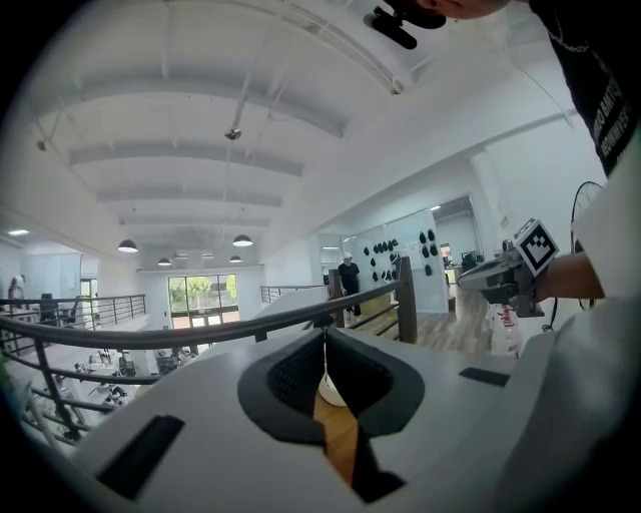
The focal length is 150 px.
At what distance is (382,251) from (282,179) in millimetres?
3112

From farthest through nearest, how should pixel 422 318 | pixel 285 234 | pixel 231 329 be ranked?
1. pixel 285 234
2. pixel 422 318
3. pixel 231 329

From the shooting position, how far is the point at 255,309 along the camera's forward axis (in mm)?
5829

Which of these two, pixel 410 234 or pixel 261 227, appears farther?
pixel 261 227

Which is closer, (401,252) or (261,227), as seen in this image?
(401,252)

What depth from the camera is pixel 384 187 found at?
1675 millimetres

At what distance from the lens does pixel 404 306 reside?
1.483 m

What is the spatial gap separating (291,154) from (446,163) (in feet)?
8.949

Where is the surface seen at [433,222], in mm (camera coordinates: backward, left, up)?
(-2705, -2341, 686)

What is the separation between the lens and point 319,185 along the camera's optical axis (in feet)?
9.058

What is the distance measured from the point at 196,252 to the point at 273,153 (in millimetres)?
4577

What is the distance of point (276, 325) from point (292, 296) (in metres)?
1.476

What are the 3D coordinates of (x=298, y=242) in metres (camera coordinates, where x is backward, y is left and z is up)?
(-3.934, 0.583, 0.335)

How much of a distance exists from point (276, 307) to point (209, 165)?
3115 millimetres

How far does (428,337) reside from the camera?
1782 millimetres

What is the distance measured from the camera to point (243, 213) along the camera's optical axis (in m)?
4.573

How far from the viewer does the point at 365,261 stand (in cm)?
413.8

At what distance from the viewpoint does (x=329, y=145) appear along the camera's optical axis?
2477 mm

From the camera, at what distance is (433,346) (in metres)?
1.518

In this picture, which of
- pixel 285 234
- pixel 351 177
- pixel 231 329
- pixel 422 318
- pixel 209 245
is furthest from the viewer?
pixel 209 245

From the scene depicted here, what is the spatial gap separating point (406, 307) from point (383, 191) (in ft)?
4.583

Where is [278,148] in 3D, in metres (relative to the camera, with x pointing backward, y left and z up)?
(-2.525, 0.819, 2.081)

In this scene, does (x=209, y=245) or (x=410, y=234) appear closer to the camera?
(x=410, y=234)
